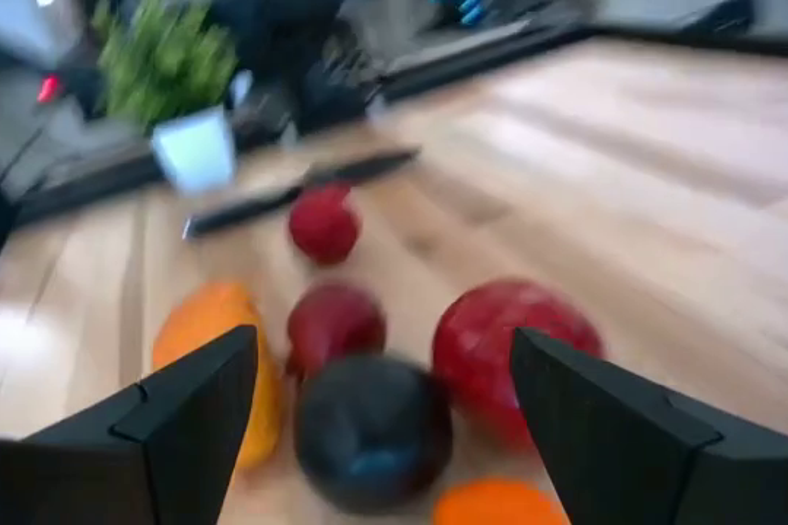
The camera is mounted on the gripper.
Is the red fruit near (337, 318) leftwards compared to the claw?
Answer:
yep
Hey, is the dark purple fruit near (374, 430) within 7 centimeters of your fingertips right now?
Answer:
yep
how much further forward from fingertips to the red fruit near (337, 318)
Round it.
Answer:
Approximately 9 centimeters.
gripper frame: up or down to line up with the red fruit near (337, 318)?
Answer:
Move down.
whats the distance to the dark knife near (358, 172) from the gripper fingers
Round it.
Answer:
It's 31 centimeters.
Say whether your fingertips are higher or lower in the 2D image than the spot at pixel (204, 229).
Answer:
The fingertips are lower in the 2D image.
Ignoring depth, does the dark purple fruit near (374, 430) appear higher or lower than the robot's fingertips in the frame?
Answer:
In the frame, the dark purple fruit near (374, 430) appears lower than the robot's fingertips.
